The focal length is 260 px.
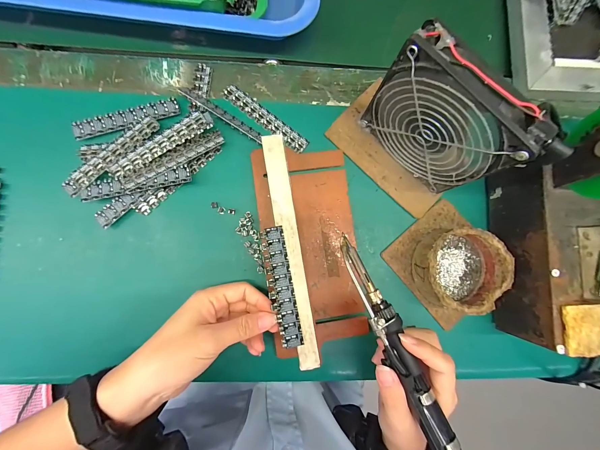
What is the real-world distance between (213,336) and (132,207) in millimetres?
162

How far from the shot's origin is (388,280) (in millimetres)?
283

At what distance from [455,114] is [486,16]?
0.878ft

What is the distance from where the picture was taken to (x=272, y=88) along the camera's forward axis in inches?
11.61

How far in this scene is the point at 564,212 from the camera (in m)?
0.227

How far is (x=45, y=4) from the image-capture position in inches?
10.06

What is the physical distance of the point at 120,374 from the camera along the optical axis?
0.188 m

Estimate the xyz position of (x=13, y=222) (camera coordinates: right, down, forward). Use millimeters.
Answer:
(-295, -3, 263)

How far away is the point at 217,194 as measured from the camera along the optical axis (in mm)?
280

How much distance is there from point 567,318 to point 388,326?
0.152 meters

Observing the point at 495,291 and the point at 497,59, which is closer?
the point at 495,291

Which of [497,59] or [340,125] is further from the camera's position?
[497,59]

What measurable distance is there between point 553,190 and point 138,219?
39.8 cm

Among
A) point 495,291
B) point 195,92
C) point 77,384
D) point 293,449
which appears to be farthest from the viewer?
point 195,92

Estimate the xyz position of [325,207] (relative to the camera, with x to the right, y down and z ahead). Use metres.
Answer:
(0.028, -0.019, 0.278)

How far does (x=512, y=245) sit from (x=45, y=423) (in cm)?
45.2

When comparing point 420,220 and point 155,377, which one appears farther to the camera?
point 420,220

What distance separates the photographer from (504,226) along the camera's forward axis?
0.269 meters

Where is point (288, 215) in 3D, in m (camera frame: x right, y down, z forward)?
(-0.011, -0.009, 0.243)

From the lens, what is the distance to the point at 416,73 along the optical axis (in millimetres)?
189

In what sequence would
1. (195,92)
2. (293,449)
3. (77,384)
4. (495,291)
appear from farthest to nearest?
(195,92) → (495,291) → (293,449) → (77,384)

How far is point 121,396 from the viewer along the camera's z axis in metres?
0.180

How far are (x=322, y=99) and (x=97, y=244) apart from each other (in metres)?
0.287
